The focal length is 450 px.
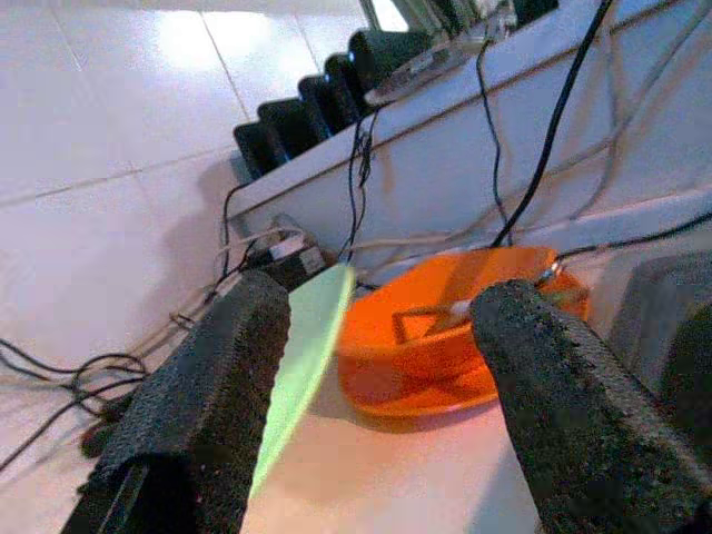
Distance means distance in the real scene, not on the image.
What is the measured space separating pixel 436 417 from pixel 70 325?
58.0cm

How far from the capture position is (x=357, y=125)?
565 millimetres

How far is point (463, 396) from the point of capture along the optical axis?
309mm

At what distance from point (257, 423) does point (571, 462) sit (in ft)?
0.17

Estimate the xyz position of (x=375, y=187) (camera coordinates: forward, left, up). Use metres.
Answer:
(0.610, -0.029, 0.104)

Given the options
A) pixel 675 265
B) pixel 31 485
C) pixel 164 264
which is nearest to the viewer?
pixel 675 265

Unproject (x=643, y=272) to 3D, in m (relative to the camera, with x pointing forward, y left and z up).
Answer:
(0.373, -0.243, -0.006)

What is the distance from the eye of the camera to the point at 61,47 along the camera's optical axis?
2.269 feet

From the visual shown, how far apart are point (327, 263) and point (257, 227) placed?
0.20m

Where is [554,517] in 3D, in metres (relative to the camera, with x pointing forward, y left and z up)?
(0.070, -0.031, -0.040)

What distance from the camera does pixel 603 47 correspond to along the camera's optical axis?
38.4cm

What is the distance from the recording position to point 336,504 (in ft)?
0.86

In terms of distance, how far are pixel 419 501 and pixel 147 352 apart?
1.960 feet

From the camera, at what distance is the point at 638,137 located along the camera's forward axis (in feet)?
1.32

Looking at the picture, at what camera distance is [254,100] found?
2.975 ft

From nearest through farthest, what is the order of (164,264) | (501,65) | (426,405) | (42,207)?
(426,405), (501,65), (42,207), (164,264)

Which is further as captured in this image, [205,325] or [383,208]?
[383,208]

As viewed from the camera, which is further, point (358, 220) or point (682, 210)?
point (358, 220)

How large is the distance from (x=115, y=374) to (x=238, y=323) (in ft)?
2.27

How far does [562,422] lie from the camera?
0.221 ft

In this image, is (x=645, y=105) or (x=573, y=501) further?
(x=645, y=105)

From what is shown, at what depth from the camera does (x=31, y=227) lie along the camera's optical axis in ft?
2.07
